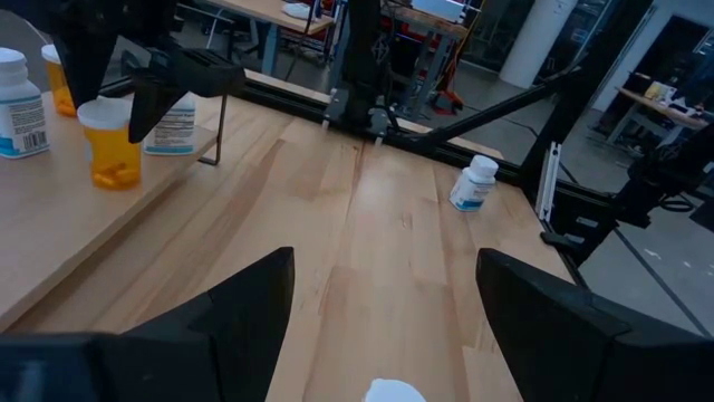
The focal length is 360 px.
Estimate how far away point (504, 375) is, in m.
0.34
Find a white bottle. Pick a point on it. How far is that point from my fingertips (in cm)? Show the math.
Where the fingertips would meet: pixel (393, 268), depth ~ 11.0 cm
White bottle: pixel (20, 102), depth ~ 29.5 cm
Forward = object depth - fingertip depth = 29.5 - 11.0 = 18.5 cm
Right of the fingertips ~ -28.9 cm
Down from the fingertips ~ -10.4 cm
Distance = sqrt(forward**2 + right**2 + down**2) = sqrt(18.5**2 + (-28.9)**2 + (-10.4)**2) = 35.9 cm
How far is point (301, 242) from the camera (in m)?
0.41
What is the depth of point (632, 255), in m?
2.56
